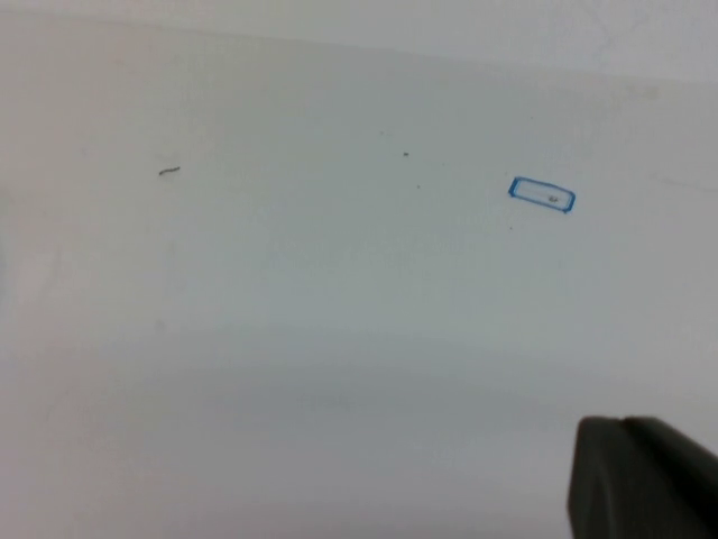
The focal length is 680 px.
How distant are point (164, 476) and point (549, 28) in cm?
41.2

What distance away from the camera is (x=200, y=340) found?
0.296m

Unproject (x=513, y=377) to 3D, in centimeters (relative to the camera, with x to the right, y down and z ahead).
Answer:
(7.1, 4.4, 29.6)

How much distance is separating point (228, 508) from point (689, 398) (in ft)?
0.657

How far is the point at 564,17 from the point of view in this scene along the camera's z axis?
489 mm

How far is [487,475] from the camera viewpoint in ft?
0.859

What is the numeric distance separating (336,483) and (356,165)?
205 millimetres

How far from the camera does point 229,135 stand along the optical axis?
410mm

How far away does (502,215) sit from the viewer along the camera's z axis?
377mm

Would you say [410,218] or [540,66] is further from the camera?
[540,66]

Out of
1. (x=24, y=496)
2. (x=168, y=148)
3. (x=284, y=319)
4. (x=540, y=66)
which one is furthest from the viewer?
(x=540, y=66)

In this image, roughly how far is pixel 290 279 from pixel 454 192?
11.9 centimetres

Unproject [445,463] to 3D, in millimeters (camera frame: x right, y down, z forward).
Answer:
(37, 72, 264)

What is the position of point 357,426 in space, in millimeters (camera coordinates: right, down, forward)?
(3, 60, 273)

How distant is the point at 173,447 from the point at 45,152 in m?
0.207

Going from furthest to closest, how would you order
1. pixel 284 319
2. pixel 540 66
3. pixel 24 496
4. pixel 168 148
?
pixel 540 66
pixel 168 148
pixel 284 319
pixel 24 496

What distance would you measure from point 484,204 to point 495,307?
8.0cm

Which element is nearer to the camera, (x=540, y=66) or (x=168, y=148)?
(x=168, y=148)

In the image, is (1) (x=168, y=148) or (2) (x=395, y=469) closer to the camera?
(2) (x=395, y=469)

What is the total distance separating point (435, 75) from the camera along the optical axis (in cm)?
48.7

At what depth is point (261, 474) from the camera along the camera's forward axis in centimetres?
25.4

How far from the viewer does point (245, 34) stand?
507mm

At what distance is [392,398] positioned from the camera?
0.284 metres
